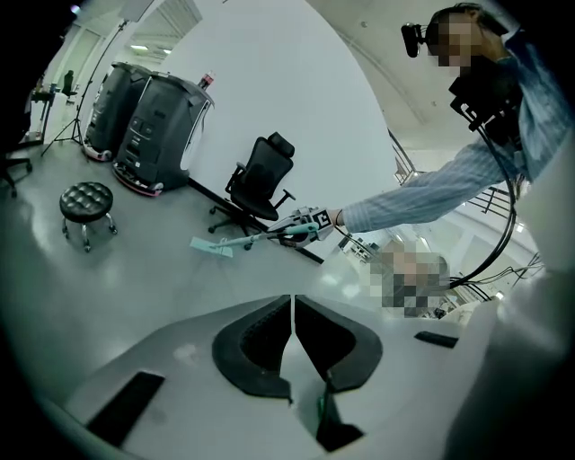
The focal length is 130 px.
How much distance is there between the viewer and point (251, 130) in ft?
4.405

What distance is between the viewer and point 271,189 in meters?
1.584

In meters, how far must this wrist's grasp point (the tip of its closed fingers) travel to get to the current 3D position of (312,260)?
2.224

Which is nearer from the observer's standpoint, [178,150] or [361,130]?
[178,150]

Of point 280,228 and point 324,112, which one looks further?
point 324,112

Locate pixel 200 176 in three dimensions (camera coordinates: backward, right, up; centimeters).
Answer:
(-149.1, -113.9, 68.0)

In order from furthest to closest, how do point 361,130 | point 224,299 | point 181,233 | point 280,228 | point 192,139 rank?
1. point 361,130
2. point 192,139
3. point 181,233
4. point 224,299
5. point 280,228

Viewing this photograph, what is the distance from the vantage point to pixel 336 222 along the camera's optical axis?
35.6 centimetres

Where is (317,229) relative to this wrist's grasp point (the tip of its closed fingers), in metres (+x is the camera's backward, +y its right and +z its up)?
(-0.218, 0.060, 0.054)

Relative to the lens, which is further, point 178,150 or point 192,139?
point 192,139

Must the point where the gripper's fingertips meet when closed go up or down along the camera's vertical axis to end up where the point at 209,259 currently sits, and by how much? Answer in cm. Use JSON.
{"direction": "down", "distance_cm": 17.3}

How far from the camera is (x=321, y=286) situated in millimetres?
1744

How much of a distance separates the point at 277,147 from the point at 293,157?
246 millimetres

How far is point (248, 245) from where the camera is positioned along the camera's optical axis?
1.335 m

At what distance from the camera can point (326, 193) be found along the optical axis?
181.4cm

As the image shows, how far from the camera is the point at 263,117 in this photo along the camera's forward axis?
1287 millimetres

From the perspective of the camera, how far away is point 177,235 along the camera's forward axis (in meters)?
0.869

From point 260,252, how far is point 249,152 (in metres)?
1.196

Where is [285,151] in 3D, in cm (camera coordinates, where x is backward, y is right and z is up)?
(-144.0, -5.4, 90.5)

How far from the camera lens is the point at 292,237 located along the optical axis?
0.392 meters

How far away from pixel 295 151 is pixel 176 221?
4.823 feet

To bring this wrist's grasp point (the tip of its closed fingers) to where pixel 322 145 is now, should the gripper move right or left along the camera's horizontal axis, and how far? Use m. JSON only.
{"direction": "right", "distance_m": 0.394}

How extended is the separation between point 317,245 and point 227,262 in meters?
1.486

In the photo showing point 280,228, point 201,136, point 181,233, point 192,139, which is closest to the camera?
point 280,228

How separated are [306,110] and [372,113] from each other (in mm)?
947

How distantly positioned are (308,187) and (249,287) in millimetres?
1390

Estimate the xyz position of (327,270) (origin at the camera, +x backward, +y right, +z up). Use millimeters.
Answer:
(-2328, 672, -741)
